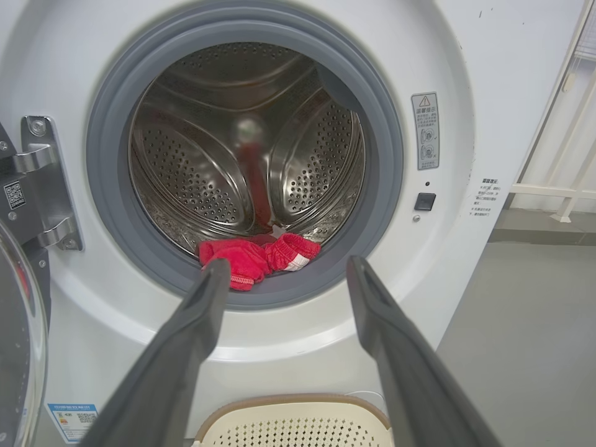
- Measure how far the surface at (73, 176) and the door hinge at (41, 180) are from each other.
- 2.6 centimeters
- Is the grey gasket at (285, 292) less than 71 centimeters away from where the picture was taken? (yes/no)
- yes
- Check: the surface at (102, 352) nearer than 82 centimeters to camera? (yes/no)
- yes
- Ranking the door hinge at (41, 180) and the surface at (452, 349) by distance from the camera, which comes out farther?
- the surface at (452, 349)
- What is the distance between the camera and the surface at (79, 256)?
- 32.1 centimeters
- Quick one: depth of the surface at (73, 176)?
- 28.1 centimeters
- Depth of the surface at (42, 41) from the viewer?
- 22.2 centimeters
- Figure out whether the surface at (479, 225) or the surface at (300, 25) is nearer the camera.
- the surface at (300, 25)
